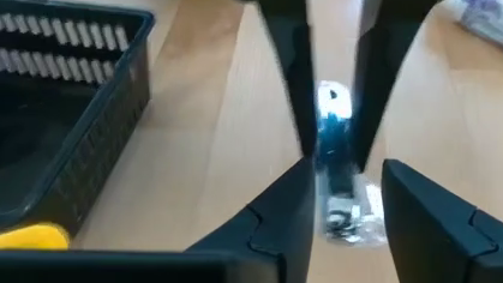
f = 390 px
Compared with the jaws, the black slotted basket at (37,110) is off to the left.
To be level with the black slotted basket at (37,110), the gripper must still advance 103mm.
